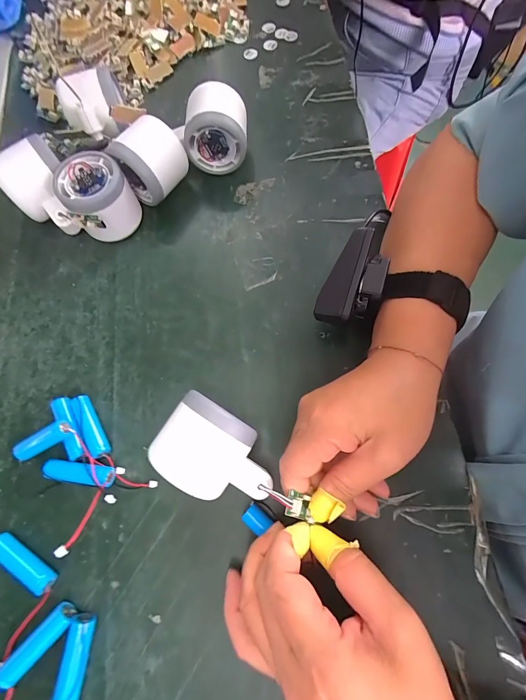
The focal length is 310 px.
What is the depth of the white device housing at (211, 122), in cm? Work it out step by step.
Edge pixels: (210, 81), (210, 174)
Physical span ≈ 9.1 cm
Span in pixels = 174 - 81 = 93 px
Distance from the camera = focal length · physical span / span in pixels = 310 · 9.1 / 93 = 30.3 cm
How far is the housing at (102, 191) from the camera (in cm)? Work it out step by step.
Edge pixels: (72, 155), (120, 241)
Physical span ≈ 9.2 cm
Span in pixels = √((120 - 72)² + (241 - 155)²) = 98 px
Distance from the camera = focal length · physical span / span in pixels = 310 · 9.2 / 98 = 29.1 cm
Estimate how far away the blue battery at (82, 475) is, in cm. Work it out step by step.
Edge pixels: (42, 469), (115, 477)
Physical span ≈ 5.6 cm
Span in pixels = √((115 - 42)² + (477 - 469)²) = 73 px
Distance from the camera = focal length · physical span / span in pixels = 310 · 5.6 / 73 = 23.8 cm
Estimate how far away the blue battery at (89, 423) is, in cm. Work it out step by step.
Edge pixels: (76, 397), (102, 456)
Physical span ≈ 5.2 cm
Span in pixels = √((102 - 76)² + (456 - 397)²) = 64 px
Distance from the camera = focal length · physical span / span in pixels = 310 · 5.2 / 64 = 25.2 cm
